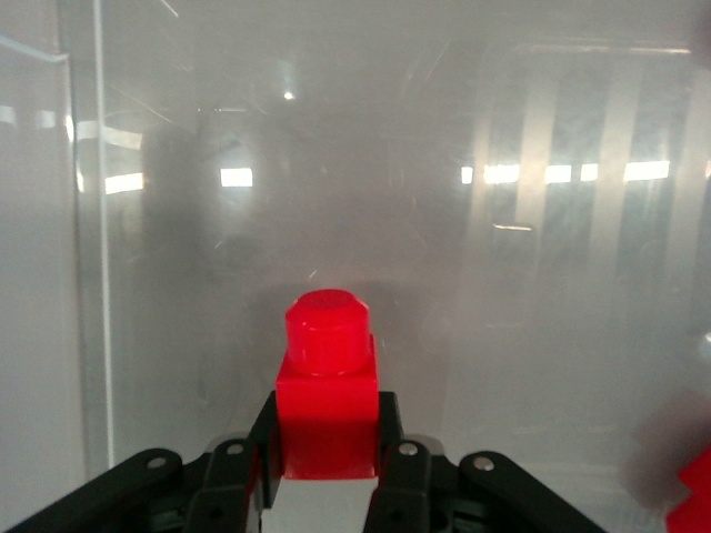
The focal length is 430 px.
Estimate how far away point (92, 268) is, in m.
0.17
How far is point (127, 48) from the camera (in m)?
0.16
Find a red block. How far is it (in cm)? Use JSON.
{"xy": [328, 389], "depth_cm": 13.0}
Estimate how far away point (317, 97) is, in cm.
16.0
